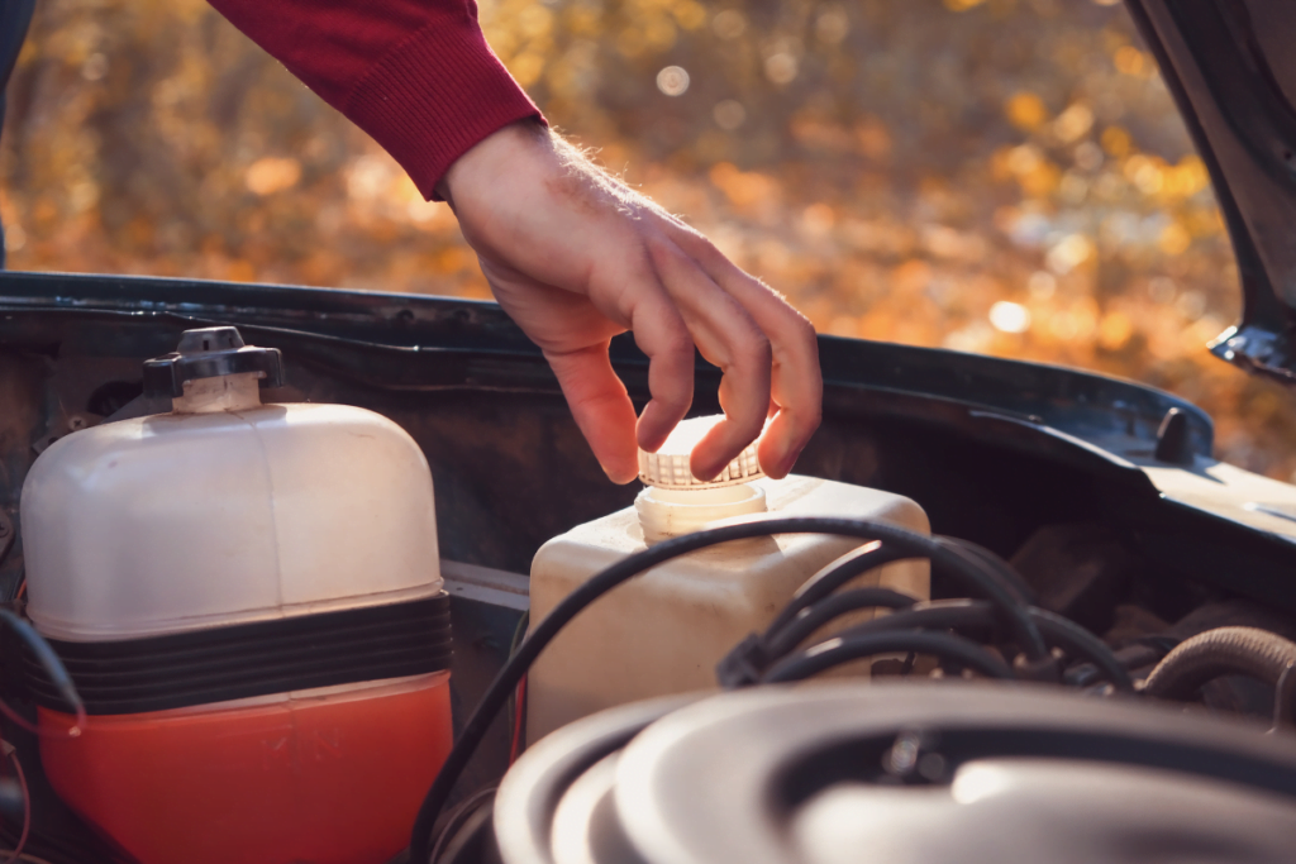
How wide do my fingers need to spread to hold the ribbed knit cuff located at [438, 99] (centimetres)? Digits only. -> 7.7
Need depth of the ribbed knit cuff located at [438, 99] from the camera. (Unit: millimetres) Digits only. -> 887
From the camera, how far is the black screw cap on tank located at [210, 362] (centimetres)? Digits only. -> 81.7
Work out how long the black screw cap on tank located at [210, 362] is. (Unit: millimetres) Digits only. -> 64
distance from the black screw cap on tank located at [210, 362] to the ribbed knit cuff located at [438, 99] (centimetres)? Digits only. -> 18.2
